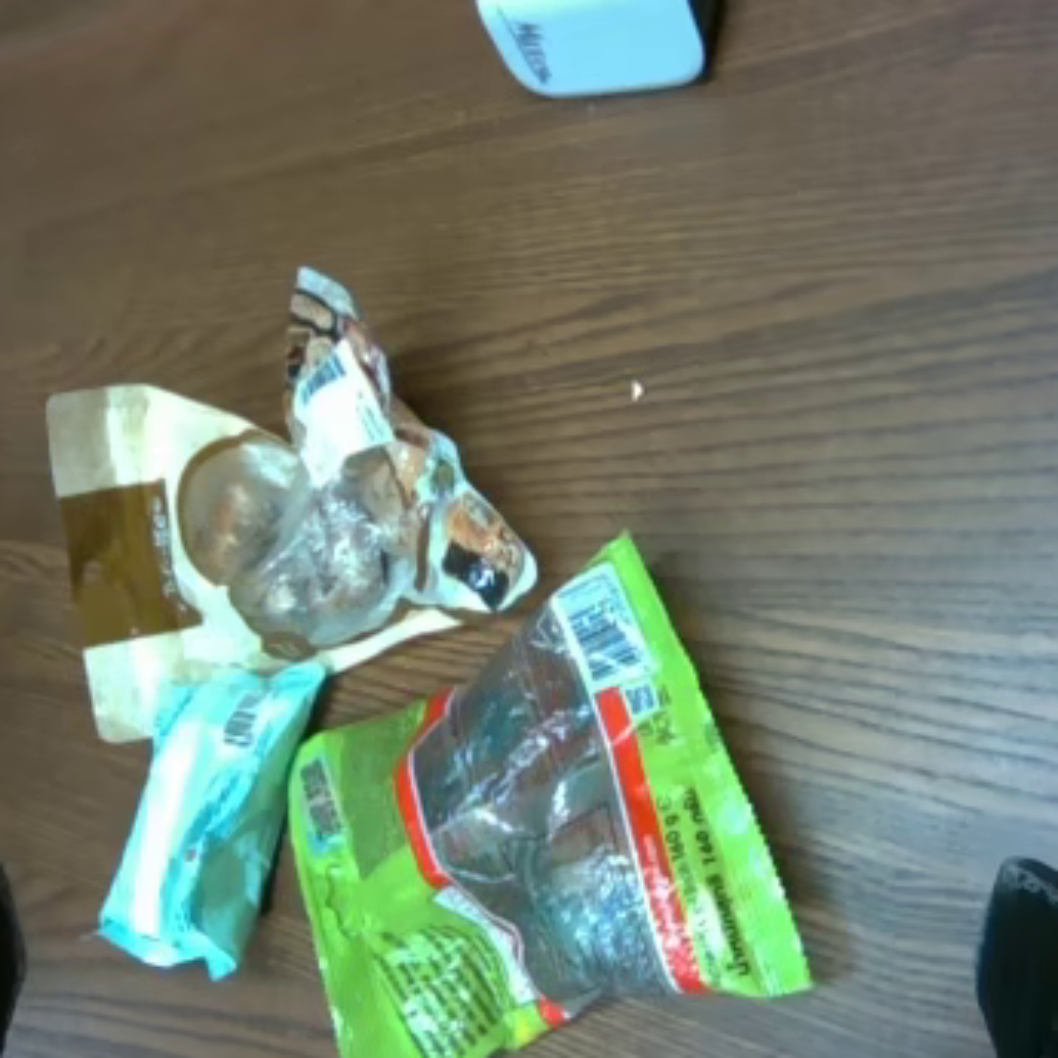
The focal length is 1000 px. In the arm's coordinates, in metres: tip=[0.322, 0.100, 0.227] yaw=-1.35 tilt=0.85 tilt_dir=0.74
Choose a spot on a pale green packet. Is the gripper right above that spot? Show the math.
Pale green packet: at (525, 838)
Going straight down, the gripper lands at: (885, 862)
Error right in the picture ≈ -0.100 m
Error up in the picture ≈ 0.006 m
Picture right, in the arm's axes = (cos(yaw), sin(yaw)) = (cos(-1.35), sin(-1.35)) = (0.219, -0.976)
Picture up, in the arm's axes = (-sin(yaw), cos(yaw)) = (0.976, 0.219)
Move = error right × picture right + error up × picture up = -0.100 × (0.219, -0.976) + 0.006 × (0.976, 0.219) = (-0.016, 0.099) m
Target = tip + move = (0.322, 0.100) + (-0.016, 0.099) = (0.306, 0.199) m
Distance to move = √((-0.016)² + 0.099²) = 0.100 m
Lined up (within 0.02 m)? 0.100 ≥ 0.02, so no
